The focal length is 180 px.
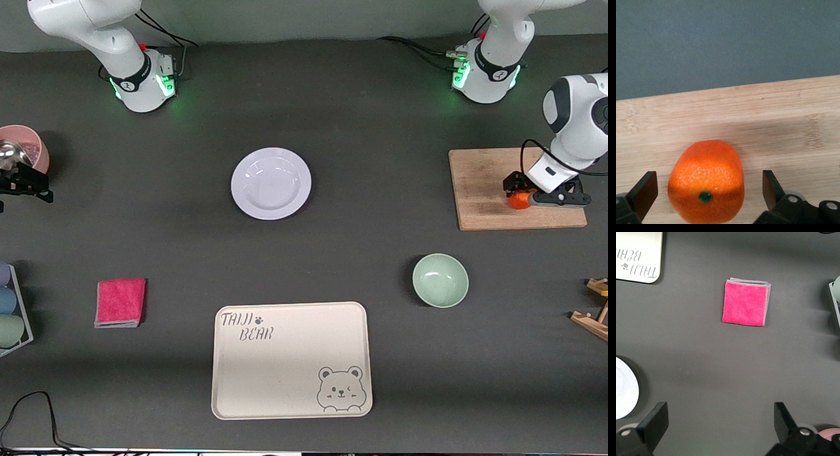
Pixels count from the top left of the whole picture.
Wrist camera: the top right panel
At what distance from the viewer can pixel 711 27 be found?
18.3 cm

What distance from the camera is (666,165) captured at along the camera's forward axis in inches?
7.41

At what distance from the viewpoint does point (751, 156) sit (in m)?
0.19

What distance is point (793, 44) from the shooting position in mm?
187

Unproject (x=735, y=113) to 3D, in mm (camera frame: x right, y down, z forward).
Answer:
(8, 2, 182)

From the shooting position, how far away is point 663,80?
0.19 m

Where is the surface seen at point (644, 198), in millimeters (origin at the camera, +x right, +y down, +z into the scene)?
(-59, 61, 123)

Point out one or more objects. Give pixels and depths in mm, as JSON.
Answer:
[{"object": "small round bright-orange orange", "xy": [705, 181], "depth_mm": 133}]

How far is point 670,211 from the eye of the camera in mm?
196

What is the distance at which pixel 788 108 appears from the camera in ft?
0.60

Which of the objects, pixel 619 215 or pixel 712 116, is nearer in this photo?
pixel 619 215

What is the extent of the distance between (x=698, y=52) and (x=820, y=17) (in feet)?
0.42

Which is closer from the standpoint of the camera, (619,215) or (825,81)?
(619,215)

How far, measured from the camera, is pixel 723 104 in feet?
0.59

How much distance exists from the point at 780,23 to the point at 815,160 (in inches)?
5.69

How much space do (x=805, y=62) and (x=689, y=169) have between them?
0.507 ft

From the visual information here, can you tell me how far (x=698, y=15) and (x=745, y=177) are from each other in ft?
0.57
